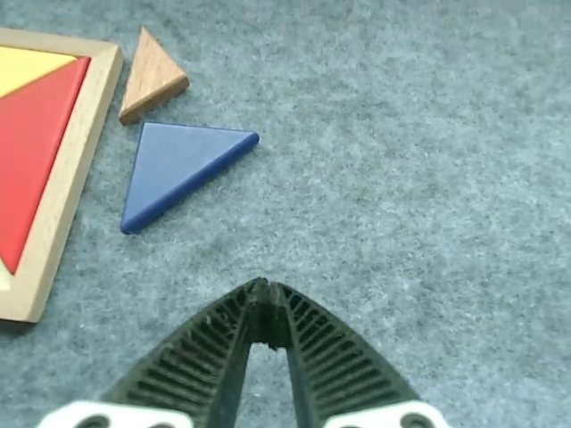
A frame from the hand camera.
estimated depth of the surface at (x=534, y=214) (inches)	6.6
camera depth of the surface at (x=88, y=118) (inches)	6.5
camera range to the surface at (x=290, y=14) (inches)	7.9
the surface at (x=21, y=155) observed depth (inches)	6.1
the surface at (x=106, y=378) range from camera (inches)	5.5
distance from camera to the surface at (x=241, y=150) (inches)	6.5
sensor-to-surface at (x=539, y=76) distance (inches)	7.7
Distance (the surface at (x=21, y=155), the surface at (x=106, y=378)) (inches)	3.6
